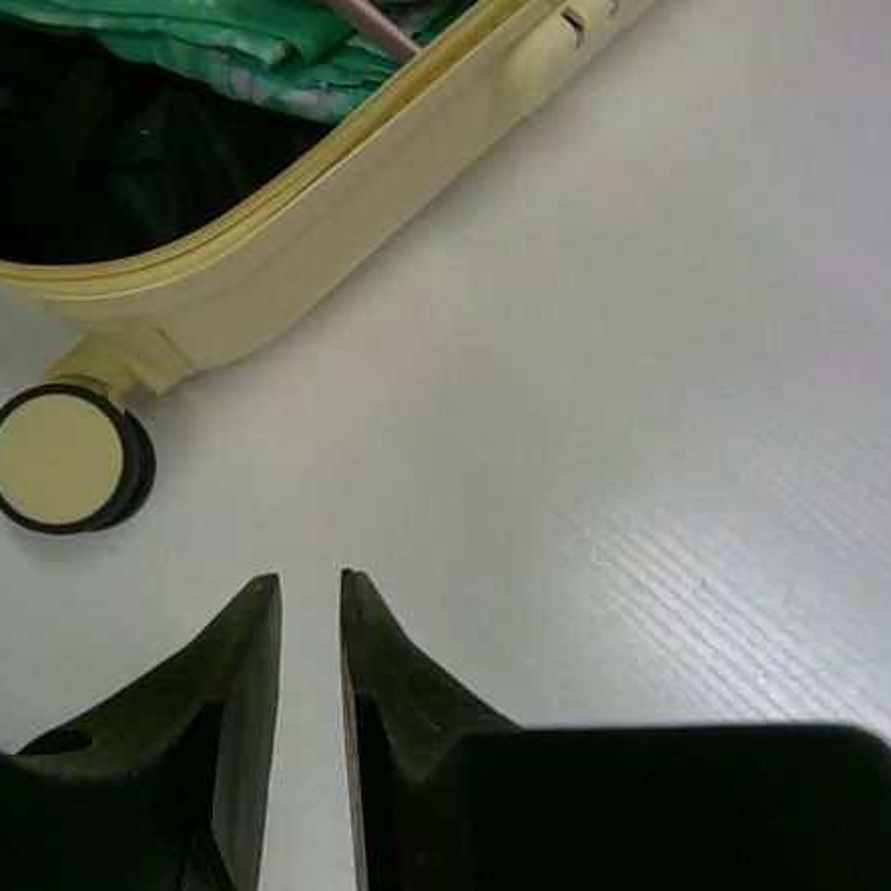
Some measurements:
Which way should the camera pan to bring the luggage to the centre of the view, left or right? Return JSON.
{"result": "left"}
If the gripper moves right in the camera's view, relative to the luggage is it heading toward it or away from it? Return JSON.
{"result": "away from it"}
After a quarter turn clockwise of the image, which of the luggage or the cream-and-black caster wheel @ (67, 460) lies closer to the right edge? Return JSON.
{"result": "the luggage"}
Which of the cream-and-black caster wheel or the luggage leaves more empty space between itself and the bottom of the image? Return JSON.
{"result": "the luggage"}
